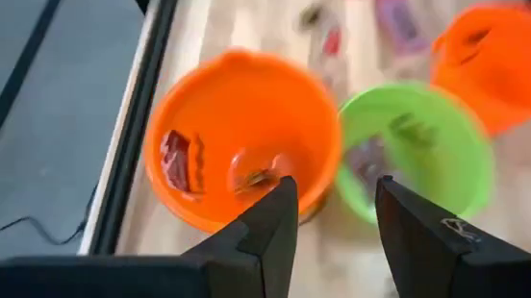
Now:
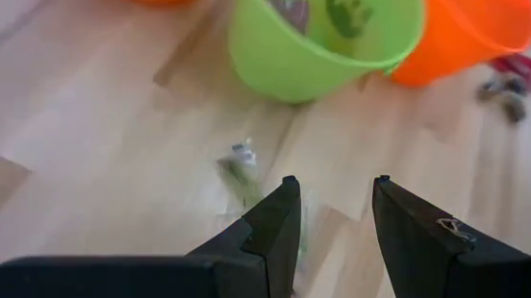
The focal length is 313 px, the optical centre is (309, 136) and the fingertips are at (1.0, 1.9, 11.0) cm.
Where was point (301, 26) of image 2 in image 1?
[380, 156]
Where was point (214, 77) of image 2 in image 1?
[349, 232]
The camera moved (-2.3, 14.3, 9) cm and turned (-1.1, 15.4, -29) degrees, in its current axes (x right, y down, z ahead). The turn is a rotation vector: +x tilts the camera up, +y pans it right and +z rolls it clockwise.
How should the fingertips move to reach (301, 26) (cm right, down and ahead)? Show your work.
Same point in image 1: (380, 156)
Lens distortion: small
With the camera's turn undone = (380, 156) rotated by (1.1, -15.4, 29) degrees = (281, 160)
Parallax in y = 160 − 26 = 134 px
Pixels from centre = 160 − 136 = 24 px
Depth = (focal length × move down − pixels from centre × move ahead) / parallax = (313 × 14.3 − 24 × 9) / 134 = (4475.9 − 216) / 134 = 4259.9 / 134 = 31.8 cm
Right of the camera = (x − centre x) × depth / focal length = (301 − 309) × 31.8 / 313 = -0.8 cm
Down from the camera = (y − centre y) × depth / focal length = (26 − 136) × 31.8 / 313 = -11.2 cm
From the fingertips = (right, down, depth) − fingertips = (-0.8, -11.2, 31.8) − (1.0, 1.9, 11.0) = (-1.8, -13.1, 20.8) cm
Between the fingers? no
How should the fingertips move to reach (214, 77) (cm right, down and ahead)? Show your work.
Same point in image 1: (349, 232)
Lens distortion: small
With the camera's turn undone = (349, 232) rotated by (1.1, -15.4, 29) degrees = (217, 214)
Parallax in y = 214 − 77 = 137 px
Pixels from centre = 214 − 136 = 78 px
Depth = (focal length × move down − pixels from centre × move ahead) / parallax = (313 × 14.3 − 78 × 9) / 137 = (4475.9 − 702) / 137 = 3773.9 / 137 = 27.5 cm
Right of the camera = (x − centre x) × depth / focal length = (214 − 309) × 27.5 / 313 = -8.3 cm
Down from the camera = (y − centre y) × depth / focal length = (77 − 136) × 27.5 / 313 = -5.2 cm
From the fingertips = (right, down, depth) − fingertips = (-8.3, -5.2, 27.5) − (1.0, 1.9, 11.0) = (-9.3, -7.1, 16.5) cm
Between the fingers? no
